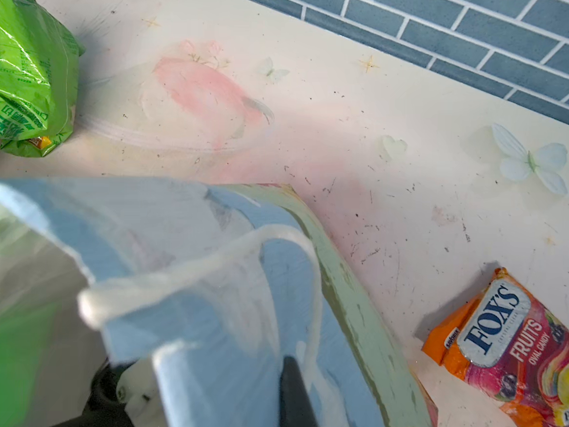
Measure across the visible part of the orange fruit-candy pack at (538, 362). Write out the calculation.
True span ≈ 9.5 cm
Opposite edges: (503, 411), (565, 327)
Span in pixels = √((565 - 503)² + (411 - 327)²) = 104 px
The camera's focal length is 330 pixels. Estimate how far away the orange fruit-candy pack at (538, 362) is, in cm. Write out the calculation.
Distance from the camera = focal length · true span / span in pixels = 330 · 9.5 / 104 = 30.1 cm
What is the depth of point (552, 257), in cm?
39.4
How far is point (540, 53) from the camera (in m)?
0.442
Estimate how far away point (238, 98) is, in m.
0.453
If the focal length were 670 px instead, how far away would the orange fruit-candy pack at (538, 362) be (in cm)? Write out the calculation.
Distance from the camera = focal length · true span / span in pixels = 670 · 9.5 / 104 = 61.2 cm
